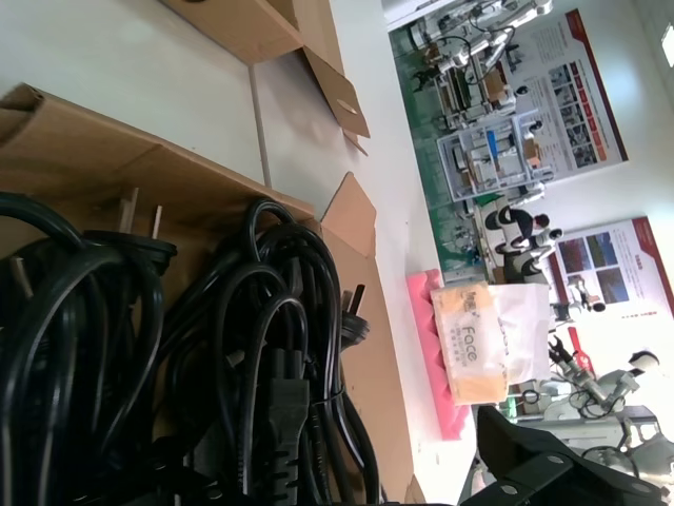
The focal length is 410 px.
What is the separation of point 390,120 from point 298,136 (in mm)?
414

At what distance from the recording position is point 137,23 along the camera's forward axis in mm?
236

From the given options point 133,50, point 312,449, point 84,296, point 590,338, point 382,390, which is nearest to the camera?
point 84,296

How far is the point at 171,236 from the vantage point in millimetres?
209

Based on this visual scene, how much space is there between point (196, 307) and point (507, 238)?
77.79 inches

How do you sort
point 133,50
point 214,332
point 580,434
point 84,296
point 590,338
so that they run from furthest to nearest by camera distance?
point 590,338, point 580,434, point 133,50, point 214,332, point 84,296

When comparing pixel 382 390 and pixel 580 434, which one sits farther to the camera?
pixel 580 434

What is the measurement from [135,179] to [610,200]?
5.817 m

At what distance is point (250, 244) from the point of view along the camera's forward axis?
0.623ft

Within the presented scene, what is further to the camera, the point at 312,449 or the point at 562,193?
the point at 562,193

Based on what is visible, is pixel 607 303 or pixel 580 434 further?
pixel 607 303

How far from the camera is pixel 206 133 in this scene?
27.0 cm

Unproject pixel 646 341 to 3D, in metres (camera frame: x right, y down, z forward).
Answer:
(3.435, 0.964, 4.555)

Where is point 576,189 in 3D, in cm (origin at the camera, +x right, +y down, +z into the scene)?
(291.0, -80.1, 500.5)

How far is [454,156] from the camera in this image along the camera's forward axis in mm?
5288

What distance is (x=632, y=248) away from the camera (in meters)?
4.747

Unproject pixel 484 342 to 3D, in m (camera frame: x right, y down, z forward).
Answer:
(0.194, 0.116, 0.545)

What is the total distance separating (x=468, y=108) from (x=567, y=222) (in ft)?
6.191

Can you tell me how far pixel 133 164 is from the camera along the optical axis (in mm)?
156

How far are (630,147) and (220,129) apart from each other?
597.9 cm

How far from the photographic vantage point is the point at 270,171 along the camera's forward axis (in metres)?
0.330

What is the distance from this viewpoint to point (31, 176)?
13.9cm

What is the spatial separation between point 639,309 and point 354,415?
559.6 centimetres
